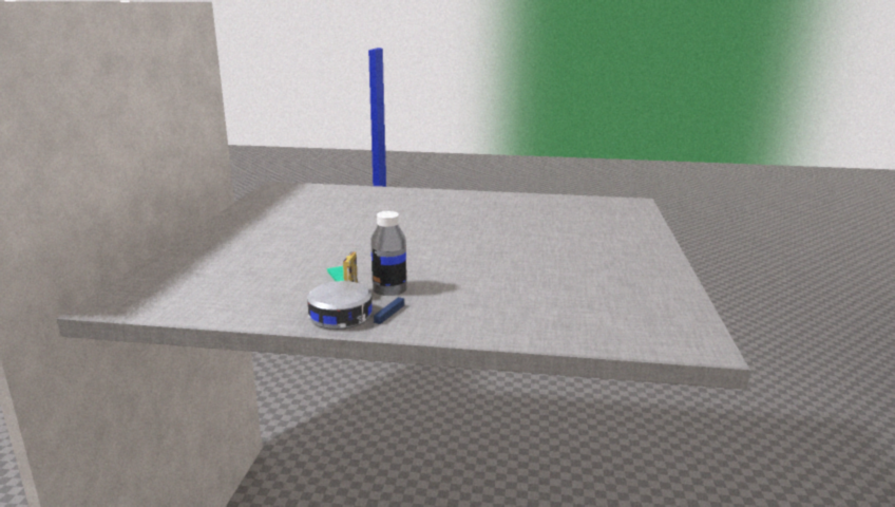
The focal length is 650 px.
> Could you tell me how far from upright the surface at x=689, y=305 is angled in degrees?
90°
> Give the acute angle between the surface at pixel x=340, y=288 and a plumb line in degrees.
90°
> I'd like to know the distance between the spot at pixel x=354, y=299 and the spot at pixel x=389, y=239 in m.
0.112 meters
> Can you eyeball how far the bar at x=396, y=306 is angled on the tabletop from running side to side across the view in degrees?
64°
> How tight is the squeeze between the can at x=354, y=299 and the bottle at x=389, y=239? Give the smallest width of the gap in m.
0.041 meters
